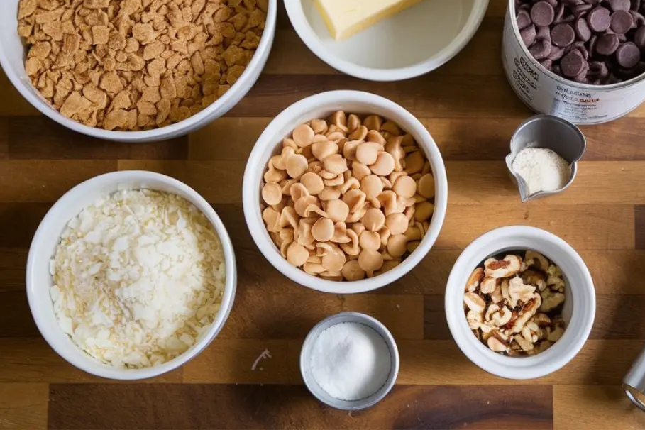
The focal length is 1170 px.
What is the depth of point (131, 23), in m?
0.731
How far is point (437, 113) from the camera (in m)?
0.759
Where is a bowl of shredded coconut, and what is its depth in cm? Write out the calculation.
Pixel: (130, 275)
Edge pixels: (45, 338), (216, 213)
Span in the image = √((216 − 45)² + (338 − 213)²) = 212 px
True span ≈ 12.9 cm
Depth = focal length × true span ÷ span in the image = 1170 × 12.9 ÷ 212 = 71.2 cm
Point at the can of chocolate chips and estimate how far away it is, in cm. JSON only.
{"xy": [592, 17], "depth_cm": 69.4}
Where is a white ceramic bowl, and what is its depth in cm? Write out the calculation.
Pixel: (48, 249)
Edge pixels: (42, 332), (196, 192)
Span in the image = √((196 − 42)² + (332 − 192)²) = 208 px
True span ≈ 12.7 cm
Depth = focal length × true span ÷ span in the image = 1170 × 12.7 ÷ 208 = 71.4 cm
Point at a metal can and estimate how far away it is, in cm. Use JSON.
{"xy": [574, 92], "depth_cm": 68.5}
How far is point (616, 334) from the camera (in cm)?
74.3
